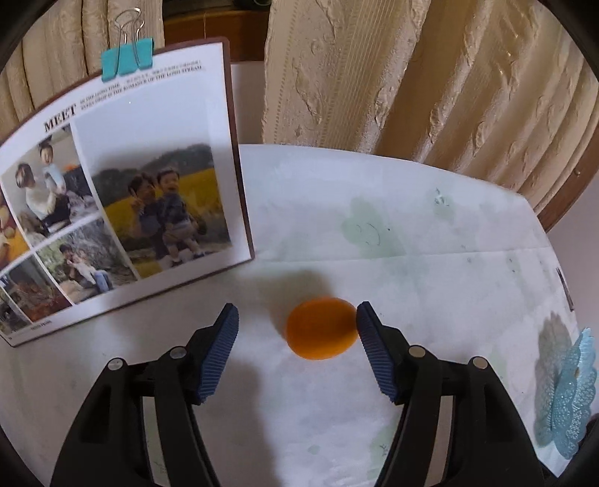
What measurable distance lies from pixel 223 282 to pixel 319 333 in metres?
0.076

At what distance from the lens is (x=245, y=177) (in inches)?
7.60

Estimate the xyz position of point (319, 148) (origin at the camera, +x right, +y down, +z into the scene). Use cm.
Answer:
(2.1, -9.4, 20.5)

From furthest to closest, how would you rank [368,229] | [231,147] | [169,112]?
[368,229] > [231,147] > [169,112]

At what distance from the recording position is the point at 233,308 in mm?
110

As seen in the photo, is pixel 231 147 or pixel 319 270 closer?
pixel 231 147

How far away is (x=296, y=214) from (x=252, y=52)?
37.7cm

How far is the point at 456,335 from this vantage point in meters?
0.150

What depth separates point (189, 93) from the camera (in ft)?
0.265

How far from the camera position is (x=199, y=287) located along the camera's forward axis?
0.489 feet

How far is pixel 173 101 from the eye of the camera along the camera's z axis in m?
0.079

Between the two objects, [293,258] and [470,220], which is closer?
[293,258]

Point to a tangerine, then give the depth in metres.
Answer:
(321, 329), 0.120 metres

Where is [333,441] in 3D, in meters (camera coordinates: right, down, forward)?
(0.022, 0.120, 0.104)

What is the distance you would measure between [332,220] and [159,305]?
15.3 cm

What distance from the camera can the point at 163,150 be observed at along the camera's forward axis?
0.092 m

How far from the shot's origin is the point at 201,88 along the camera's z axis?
0.082 meters

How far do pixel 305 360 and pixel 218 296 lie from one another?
7.2 cm
